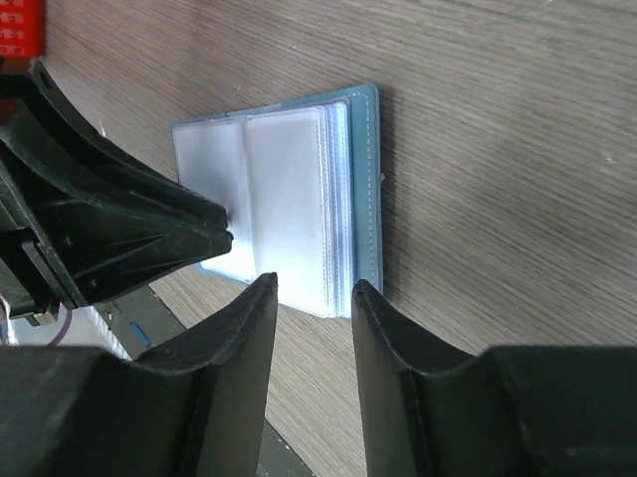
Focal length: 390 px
Tell me how far into the scene the spot at pixel (362, 346) sits, measured from the camera. Report lengths in cm. No need to be exact. Answer in JSON.
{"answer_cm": 10}
Tell me how far into the scene the spot at pixel (446, 131) sits, measured from the camera. Report lengths in cm. No need to be exact. Answer in JSON.
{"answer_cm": 15}
Tell me how far into the scene the spot at pixel (103, 427) sits, measured from the camera. Report lengths in cm. No need to be exact. Answer in JSON.
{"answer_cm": 4}
Tell me how far into the scene the spot at pixel (299, 61) sits, measured from the camera. Report lengths in cm. No need to be exact. Answer in JSON.
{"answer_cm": 18}
Tell me how far into the scene the spot at pixel (486, 136) sits, measured from the camera. Report lengths in cm. No need to be exact. Answer in JSON.
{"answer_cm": 14}
Tell me how far into the scene the spot at pixel (199, 145) sits, measured from the camera. Report lengths in cm. No need to be exact. Answer in JSON.
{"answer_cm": 23}
Tell me how far into the scene the spot at pixel (287, 268) sits, measured from the camera. Report lengths in cm. No need to be exact. Answer in JSON.
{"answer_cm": 20}
